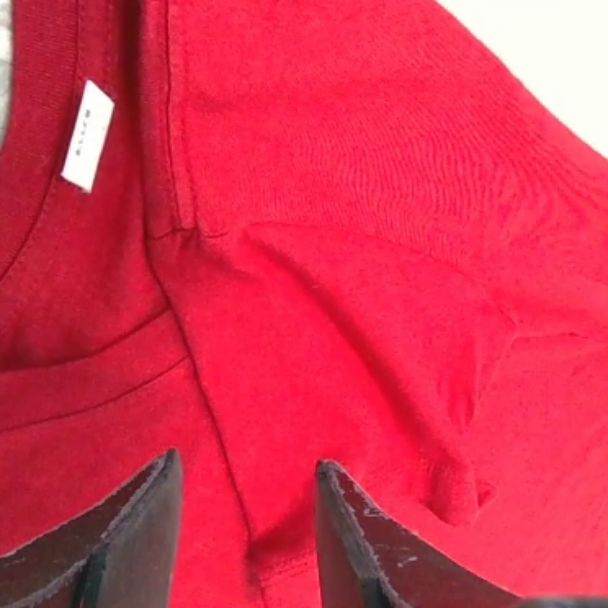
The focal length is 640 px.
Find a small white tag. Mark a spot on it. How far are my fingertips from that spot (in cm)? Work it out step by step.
Where the fingertips would meet: pixel (246, 472), depth ~ 14.9 cm
Small white tag: pixel (95, 113), depth ~ 18.0 cm
Ahead = object depth - fingertip depth = 18.0 - 14.9 = 3.1 cm
Right of the fingertips ~ -4.4 cm
Down from the fingertips ~ -9.8 cm
Distance = sqrt(ahead**2 + right**2 + down**2) = sqrt(3.1**2 + (-4.4)**2 + (-9.8)**2) = 11.2 cm
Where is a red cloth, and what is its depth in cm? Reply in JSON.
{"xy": [342, 249], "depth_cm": 25.2}
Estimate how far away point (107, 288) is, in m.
0.204
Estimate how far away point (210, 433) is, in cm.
25.0
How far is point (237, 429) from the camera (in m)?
0.254
